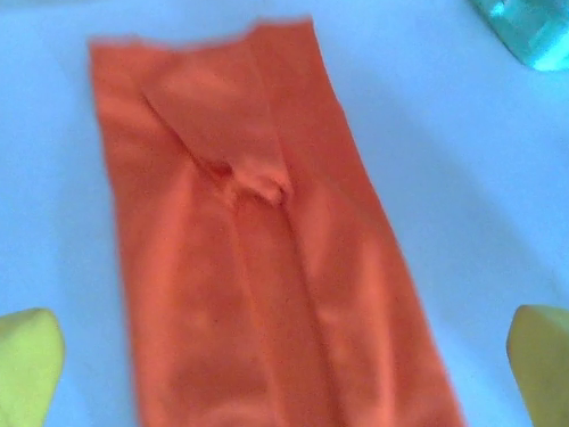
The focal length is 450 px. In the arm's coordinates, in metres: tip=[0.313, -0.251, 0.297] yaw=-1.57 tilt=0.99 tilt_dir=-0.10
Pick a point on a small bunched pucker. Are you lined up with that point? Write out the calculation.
Small bunched pucker: pixel (260, 186)
Going straight down, the gripper lands at: (232, 402)
Offset right in the picture: about 0.017 m
Offset up in the picture: about 0.170 m
Picture right, in the arm's axes = (cos(yaw), sin(yaw)) = (cos(-1.57), sin(-1.57)) = (0.001, -1.000)
Picture up, in the arm's axes = (-sin(yaw), cos(yaw)) = (1.000, 0.001)
Move = offset right * picture right + offset up * picture up = 0.017 * (0.001, -1.000) + 0.170 * (1.000, 0.001) = (0.170, -0.017) m
Target = tip + move = (0.313, -0.251) + (0.170, -0.017) = (0.483, -0.268) m
Length of the move = sqrt(0.170^2 + (-0.017)^2) = 0.171 m
Lined up (within 0.02 m)? 0.171 >= 0.02, so no
